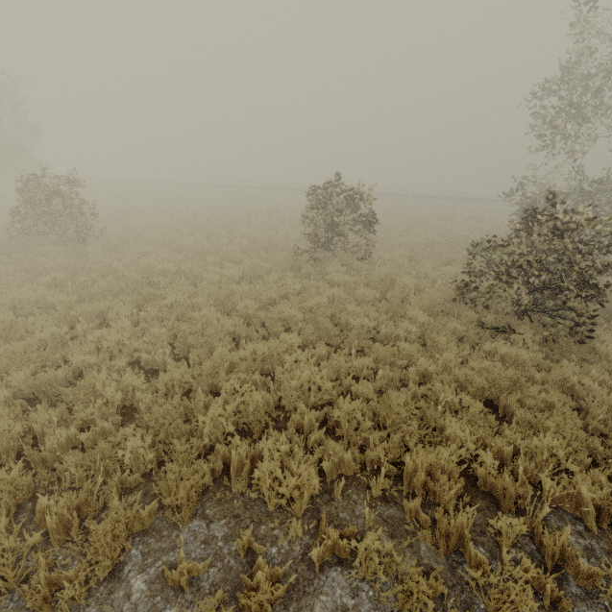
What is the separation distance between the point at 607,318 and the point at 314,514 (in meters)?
9.86

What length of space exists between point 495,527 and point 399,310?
5274mm

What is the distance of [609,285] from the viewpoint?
627cm

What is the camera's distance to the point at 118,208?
62.5 ft

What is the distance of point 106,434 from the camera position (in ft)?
14.7

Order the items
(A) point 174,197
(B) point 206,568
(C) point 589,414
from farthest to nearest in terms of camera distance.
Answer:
(A) point 174,197 > (C) point 589,414 > (B) point 206,568

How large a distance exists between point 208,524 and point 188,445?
39.9 inches

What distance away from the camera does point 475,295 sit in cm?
897

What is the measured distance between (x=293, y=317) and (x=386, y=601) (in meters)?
5.18

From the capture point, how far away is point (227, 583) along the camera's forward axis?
287 centimetres

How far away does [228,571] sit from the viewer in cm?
296

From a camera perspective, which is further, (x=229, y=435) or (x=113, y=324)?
(x=113, y=324)

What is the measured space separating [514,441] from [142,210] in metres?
22.3

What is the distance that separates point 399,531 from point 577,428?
323 cm

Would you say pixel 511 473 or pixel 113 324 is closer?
pixel 511 473

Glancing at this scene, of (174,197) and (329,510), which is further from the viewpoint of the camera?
(174,197)

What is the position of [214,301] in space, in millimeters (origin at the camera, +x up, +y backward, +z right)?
(124, -7699, -2284)

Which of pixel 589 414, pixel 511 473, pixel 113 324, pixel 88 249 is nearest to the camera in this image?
pixel 511 473

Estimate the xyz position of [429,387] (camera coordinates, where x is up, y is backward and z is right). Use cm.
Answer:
(-140, -526, 212)

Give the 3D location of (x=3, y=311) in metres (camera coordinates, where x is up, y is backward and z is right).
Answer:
(-0.13, -6.98, -6.86)

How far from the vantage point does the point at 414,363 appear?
20.6 ft

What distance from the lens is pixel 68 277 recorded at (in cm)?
930

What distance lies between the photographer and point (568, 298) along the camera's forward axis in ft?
21.8
